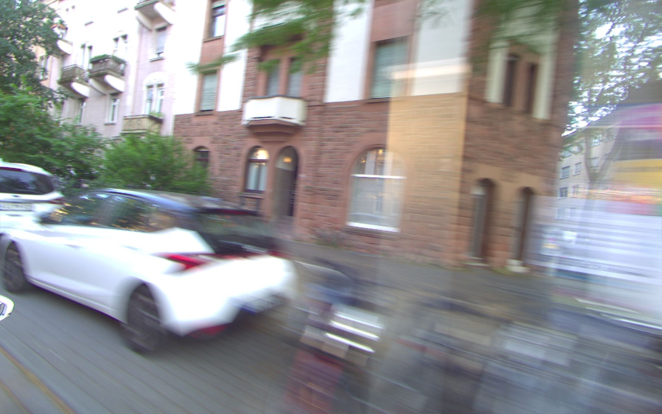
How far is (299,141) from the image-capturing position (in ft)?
44.9

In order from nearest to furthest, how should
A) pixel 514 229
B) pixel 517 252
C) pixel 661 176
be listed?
pixel 661 176
pixel 514 229
pixel 517 252

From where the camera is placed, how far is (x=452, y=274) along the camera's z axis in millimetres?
9592

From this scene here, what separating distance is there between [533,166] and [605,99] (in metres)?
12.2

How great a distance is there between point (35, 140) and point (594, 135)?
60.7ft

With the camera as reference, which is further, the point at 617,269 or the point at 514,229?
the point at 514,229

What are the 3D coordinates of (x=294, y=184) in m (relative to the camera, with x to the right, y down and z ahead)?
(-1.71, -1.39, 15.35)

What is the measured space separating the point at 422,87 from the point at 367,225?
11.0 m

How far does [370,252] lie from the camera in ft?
39.1

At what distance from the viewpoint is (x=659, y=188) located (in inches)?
201

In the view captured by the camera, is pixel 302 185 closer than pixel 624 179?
No

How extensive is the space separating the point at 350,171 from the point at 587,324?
827 centimetres

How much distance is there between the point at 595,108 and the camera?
1.49m

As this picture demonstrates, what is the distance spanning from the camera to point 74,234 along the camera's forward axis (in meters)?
3.70

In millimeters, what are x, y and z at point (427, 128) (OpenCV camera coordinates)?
(385, -341, 1383)

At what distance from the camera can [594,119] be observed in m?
1.40

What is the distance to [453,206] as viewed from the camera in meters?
10.6

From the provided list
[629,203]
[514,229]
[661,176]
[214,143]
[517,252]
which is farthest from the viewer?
[214,143]

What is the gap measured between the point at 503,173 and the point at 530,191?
185 centimetres

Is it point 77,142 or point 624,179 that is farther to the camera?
point 77,142

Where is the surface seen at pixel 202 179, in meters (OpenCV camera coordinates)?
(-6.03, -1.62, 15.79)

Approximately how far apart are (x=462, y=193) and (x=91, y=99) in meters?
24.6

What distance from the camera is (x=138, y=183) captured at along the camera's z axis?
1122 centimetres
